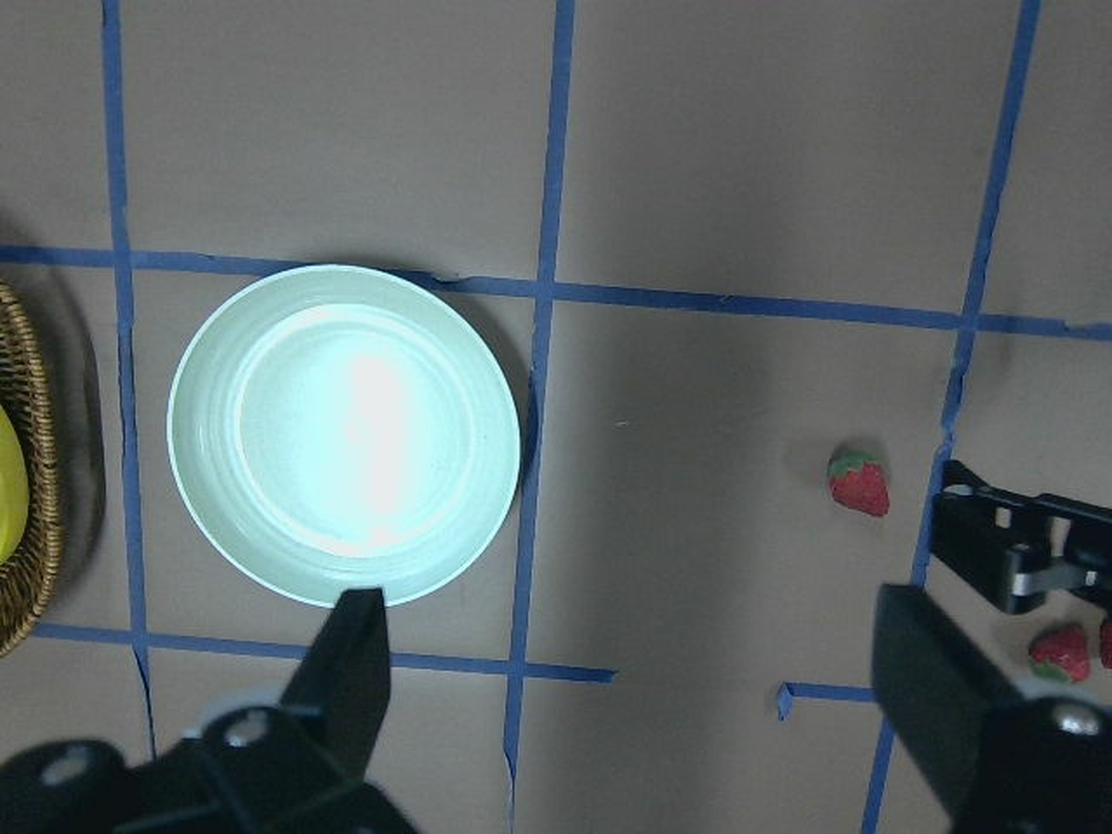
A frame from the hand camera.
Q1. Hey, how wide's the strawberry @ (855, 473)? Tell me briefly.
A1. Approximately 2.8 centimetres.

